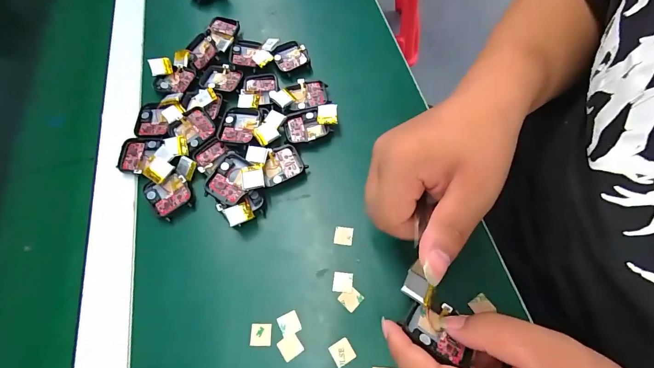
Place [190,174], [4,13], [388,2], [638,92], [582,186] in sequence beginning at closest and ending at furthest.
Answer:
[638,92] < [582,186] < [190,174] < [4,13] < [388,2]

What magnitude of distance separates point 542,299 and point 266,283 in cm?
23.2

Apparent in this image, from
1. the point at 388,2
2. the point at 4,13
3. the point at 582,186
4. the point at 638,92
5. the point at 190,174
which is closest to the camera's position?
the point at 638,92

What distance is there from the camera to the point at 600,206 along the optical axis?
0.24 metres

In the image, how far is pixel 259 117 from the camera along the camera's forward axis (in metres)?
0.33

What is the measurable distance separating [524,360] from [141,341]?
10.19 inches

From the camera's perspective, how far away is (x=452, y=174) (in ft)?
0.69

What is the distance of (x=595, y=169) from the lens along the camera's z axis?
0.24m

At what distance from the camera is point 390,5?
1.44 meters

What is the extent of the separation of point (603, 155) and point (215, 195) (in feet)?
0.98

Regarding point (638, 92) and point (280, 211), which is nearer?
point (638, 92)

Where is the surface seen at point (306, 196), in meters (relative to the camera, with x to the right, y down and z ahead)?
(-0.020, 0.011, 0.312)

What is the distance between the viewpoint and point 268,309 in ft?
0.88

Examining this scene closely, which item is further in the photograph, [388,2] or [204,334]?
[388,2]

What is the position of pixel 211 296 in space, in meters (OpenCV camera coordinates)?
(-0.094, 0.091, 0.276)

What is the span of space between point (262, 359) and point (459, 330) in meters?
0.14

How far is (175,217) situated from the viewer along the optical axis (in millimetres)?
305

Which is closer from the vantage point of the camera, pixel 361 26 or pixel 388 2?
pixel 361 26

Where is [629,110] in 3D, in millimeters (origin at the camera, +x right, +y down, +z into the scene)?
(193, -47, 217)

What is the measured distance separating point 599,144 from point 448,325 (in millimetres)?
167

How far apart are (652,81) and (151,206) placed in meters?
0.38

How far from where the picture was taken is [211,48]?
1.253ft

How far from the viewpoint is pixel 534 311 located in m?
0.29
